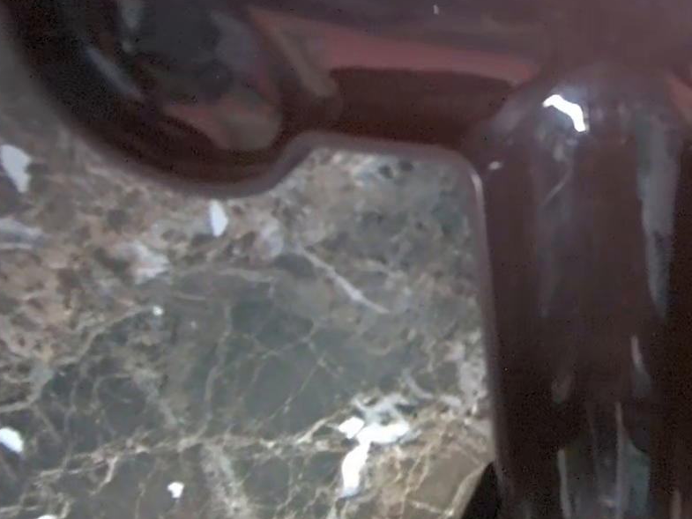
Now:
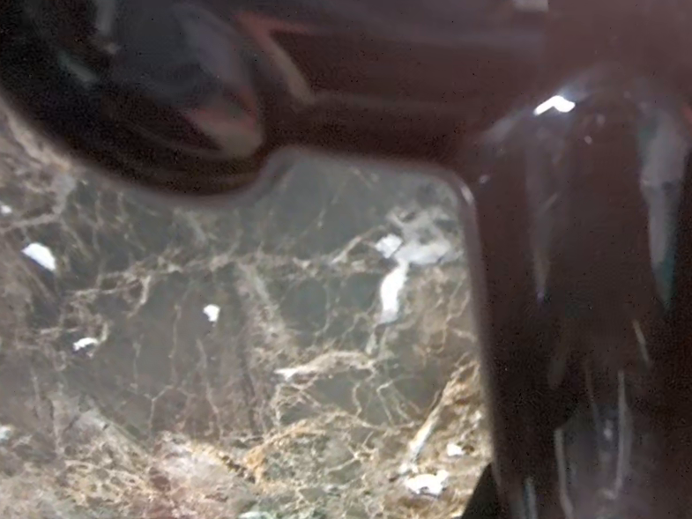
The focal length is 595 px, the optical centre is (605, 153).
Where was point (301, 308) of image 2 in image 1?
[264, 484]
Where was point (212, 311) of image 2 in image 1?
[176, 488]
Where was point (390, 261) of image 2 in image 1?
[352, 441]
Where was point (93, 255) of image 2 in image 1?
[62, 439]
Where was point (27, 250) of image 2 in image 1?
out of view
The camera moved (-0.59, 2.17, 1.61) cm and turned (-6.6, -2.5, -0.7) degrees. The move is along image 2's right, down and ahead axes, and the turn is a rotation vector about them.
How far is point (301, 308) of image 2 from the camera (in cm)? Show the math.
Match in image 1: (264, 484)
Lens distortion: small, but non-square pixels can throw off triangulation
Depth ≈ 12.8 cm
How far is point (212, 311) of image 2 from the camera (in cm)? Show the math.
Match in image 1: (176, 488)
Lens distortion: small, but non-square pixels can throw off triangulation
Depth ≈ 13.1 cm
